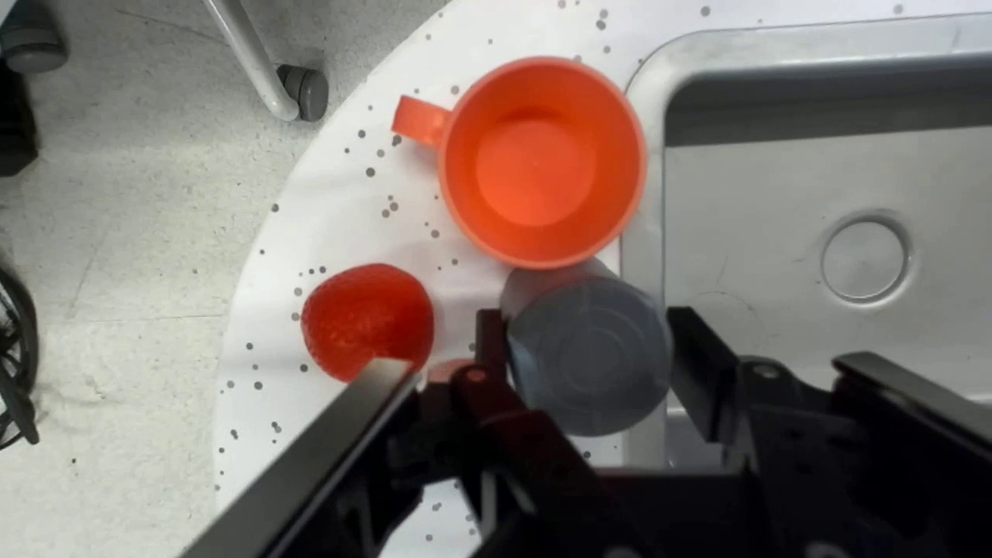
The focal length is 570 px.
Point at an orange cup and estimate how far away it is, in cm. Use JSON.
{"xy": [539, 167], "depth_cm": 19.5}
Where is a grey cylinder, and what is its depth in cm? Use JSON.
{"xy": [588, 365], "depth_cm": 14.4}
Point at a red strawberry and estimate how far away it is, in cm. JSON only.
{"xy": [367, 320], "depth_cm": 17.7}
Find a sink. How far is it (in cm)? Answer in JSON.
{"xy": [745, 194], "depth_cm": 25.9}
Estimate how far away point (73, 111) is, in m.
0.766
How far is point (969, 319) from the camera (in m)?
0.265
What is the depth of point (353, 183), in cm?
20.2
